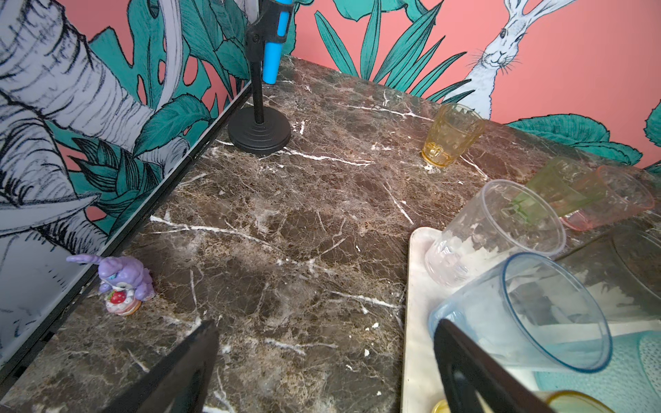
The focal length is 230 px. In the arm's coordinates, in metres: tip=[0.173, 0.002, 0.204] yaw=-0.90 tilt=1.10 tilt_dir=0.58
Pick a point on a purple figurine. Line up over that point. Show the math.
Purple figurine: at (121, 282)
Spot straight below the gripper: (289, 363)
Offset right in the picture ≈ -0.171 m
Offset up in the picture ≈ 0.061 m
Picture right, in the arm's axes = (cos(yaw), sin(yaw)) = (cos(-0.90), sin(-0.90)) = (0.622, -0.783)
Picture up, in the arm's axes = (-sin(yaw), cos(yaw)) = (0.783, 0.622)
Move = offset right × picture right + offset up × picture up = -0.171 × (0.622, -0.783) + 0.061 × (0.783, 0.622) = (-0.059, 0.172) m
Target = tip + move = (0.173, 0.002) + (-0.059, 0.172) = (0.114, 0.174) m
Length of the move = √((-0.059)² + 0.172²) = 0.182 m
Lined up before moving (within 0.02 m)? 0.182 ≥ 0.02, so no
